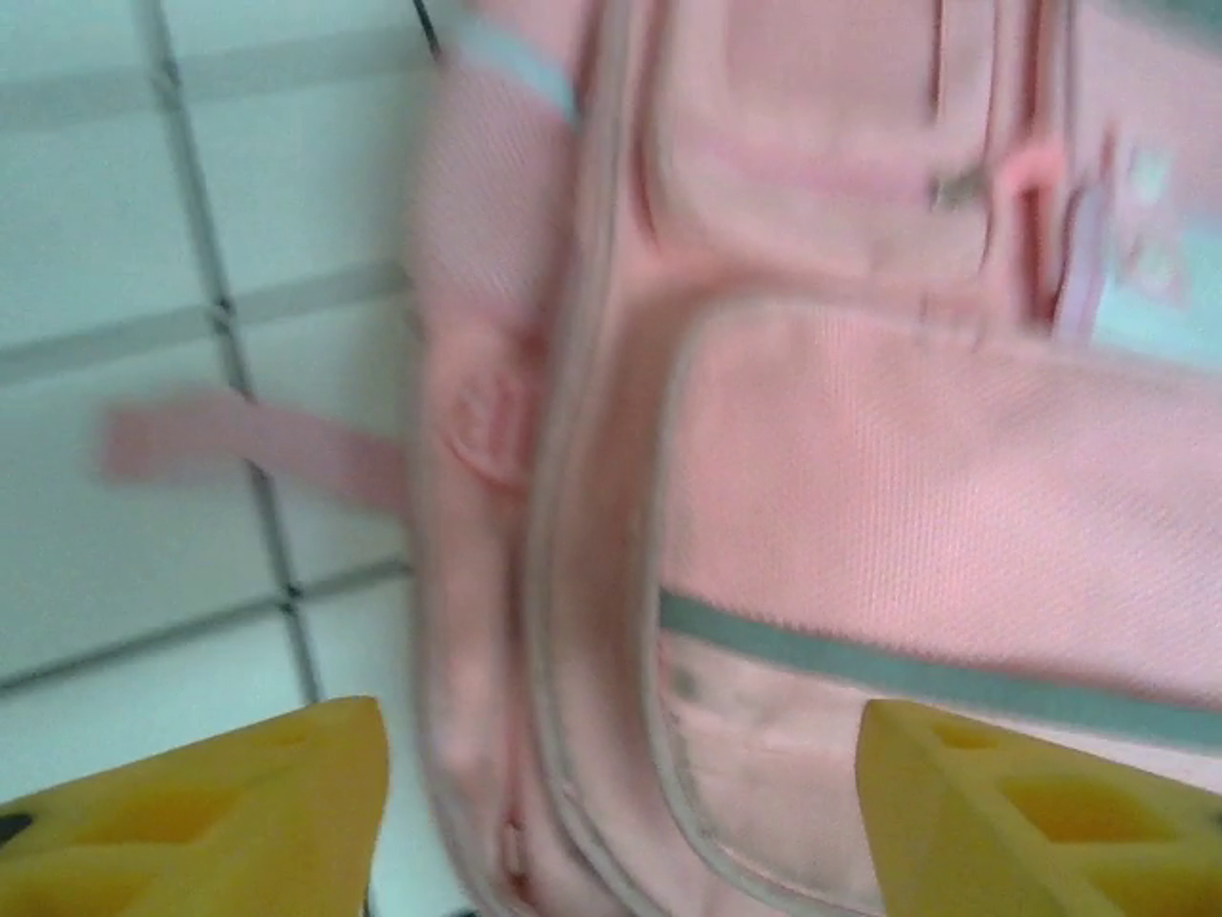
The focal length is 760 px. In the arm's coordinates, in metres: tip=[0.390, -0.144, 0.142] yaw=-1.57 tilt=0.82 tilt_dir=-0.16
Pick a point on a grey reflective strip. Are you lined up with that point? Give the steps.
Grey reflective strip: at (917, 669)
Where the gripper would land if lowered straight down: (550, 736)
Offset right in the image ≈ 0.085 m
Offset up in the image ≈ 0.015 m
Image right, in the arm's axes = (cos(yaw), sin(yaw)) = (cos(-1.57), sin(-1.57)) = (0.001, -1.000)
Image up, in the arm's axes = (-sin(yaw), cos(yaw)) = (1.000, 0.001)
Move = offset right · image right + offset up · image up = 0.085 · (0.001, -1.000) + 0.015 · (1.000, 0.001) = (0.015, -0.085) m
New position = tip + move = (0.390, -0.144) + (0.015, -0.085) = (0.405, -0.229) m
Distance to move = √(0.015² + (-0.085)²) = 0.086 m
Lined up (within 0.02 m)? 0.086 ≥ 0.02, so no
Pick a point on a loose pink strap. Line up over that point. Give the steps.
Loose pink strap: at (231, 446)
Where the gripper would land if lowered straight down: (550, 736)
Offset right in the image ≈ -0.100 m
Offset up in the image ≈ 0.087 m
Image right, in the arm's axes = (cos(yaw), sin(yaw)) = (cos(-1.57), sin(-1.57)) = (0.001, -1.000)
Image up, in the arm's axes = (-sin(yaw), cos(yaw)) = (1.000, 0.001)
Move = offset right · image right + offset up · image up = -0.100 · (0.001, -1.000) + 0.087 · (1.000, 0.001) = (0.087, 0.100) m
New position = tip + move = (0.390, -0.144) + (0.087, 0.100) = (0.477, -0.044) m
Distance to move = √(0.087² + 0.100²) = 0.133 m
Lined up to begin with (within 0.02 m)? 0.133 ≥ 0.02, so no
